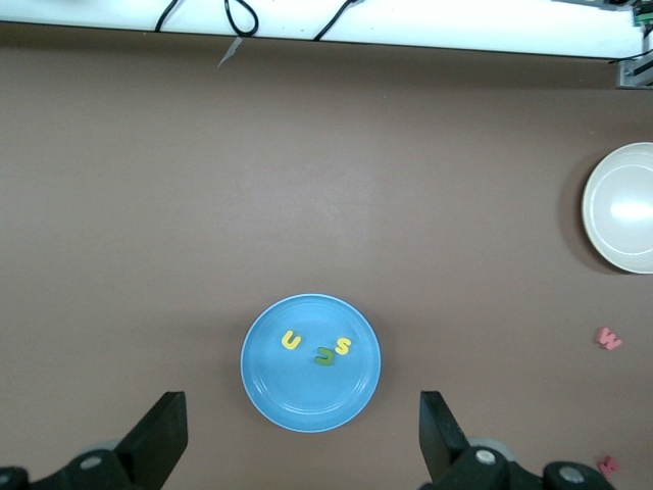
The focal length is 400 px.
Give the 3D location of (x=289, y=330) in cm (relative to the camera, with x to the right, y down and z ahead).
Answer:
(-5.8, 11.7, 57.3)

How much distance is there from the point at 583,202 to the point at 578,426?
13.60 inches

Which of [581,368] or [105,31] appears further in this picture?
[581,368]

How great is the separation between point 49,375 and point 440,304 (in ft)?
1.895

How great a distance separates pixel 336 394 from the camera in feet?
1.891

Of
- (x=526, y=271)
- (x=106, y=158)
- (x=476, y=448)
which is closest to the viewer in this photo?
(x=476, y=448)

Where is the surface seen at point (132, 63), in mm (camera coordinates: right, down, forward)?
(-287, -270, 569)

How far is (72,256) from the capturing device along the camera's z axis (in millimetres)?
564

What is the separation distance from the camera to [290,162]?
0.582 metres

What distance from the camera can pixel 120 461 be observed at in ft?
0.352

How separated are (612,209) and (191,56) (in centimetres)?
67.8

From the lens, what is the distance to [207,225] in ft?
1.886

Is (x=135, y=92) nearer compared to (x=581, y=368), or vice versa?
(x=135, y=92)

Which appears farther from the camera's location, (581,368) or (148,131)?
(581,368)

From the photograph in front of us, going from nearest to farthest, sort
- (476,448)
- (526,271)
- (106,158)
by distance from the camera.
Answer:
(476,448), (106,158), (526,271)

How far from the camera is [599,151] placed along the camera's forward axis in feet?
2.001

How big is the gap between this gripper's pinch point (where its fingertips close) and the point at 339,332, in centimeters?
41.9

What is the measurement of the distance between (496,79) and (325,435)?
0.597m

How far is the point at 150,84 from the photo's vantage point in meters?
0.571

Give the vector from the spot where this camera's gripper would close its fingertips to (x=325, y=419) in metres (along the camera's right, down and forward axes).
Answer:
(0.005, 0.182, 0.404)

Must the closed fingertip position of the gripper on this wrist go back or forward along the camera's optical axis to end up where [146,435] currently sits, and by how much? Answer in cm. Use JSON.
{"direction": "back", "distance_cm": 4.7}

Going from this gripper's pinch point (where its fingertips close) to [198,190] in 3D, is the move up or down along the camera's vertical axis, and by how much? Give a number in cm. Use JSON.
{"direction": "up", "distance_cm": 14.8}

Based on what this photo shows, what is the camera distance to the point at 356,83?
1.930 feet

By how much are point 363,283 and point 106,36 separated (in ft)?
1.703

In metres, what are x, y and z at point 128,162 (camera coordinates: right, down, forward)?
(-0.292, -0.125, 0.568)

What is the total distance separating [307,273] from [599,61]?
0.559m

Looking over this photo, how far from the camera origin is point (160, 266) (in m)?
0.571
